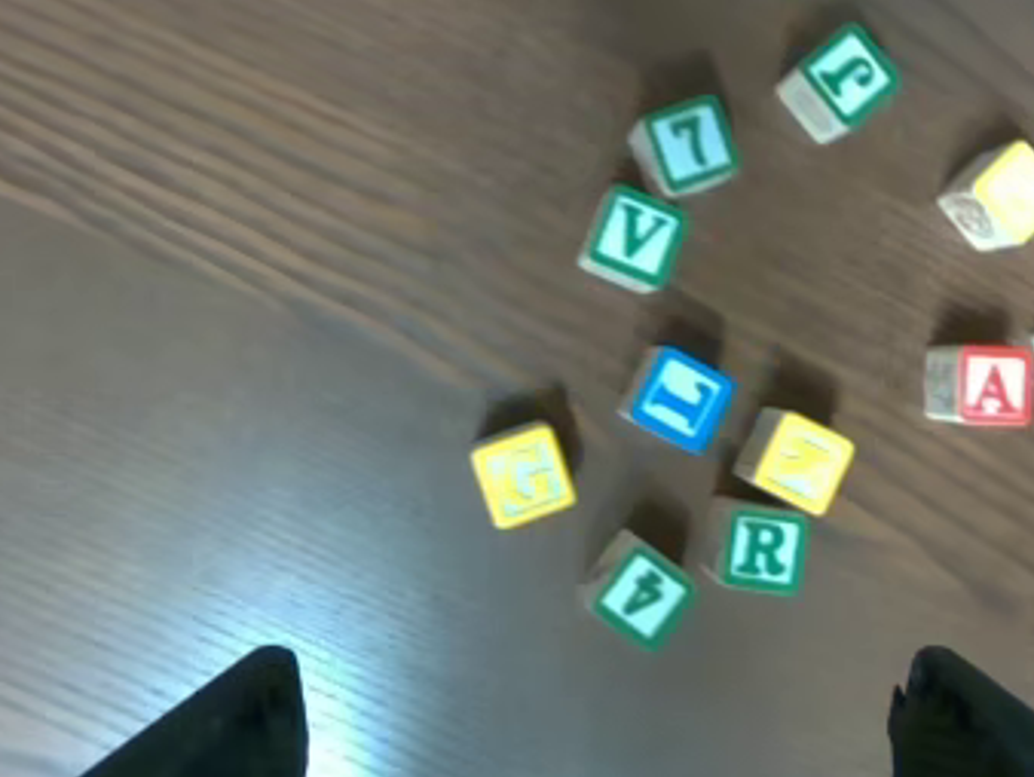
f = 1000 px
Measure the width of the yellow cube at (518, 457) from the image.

approximately 32 mm

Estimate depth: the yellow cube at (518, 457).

approximately 357 mm

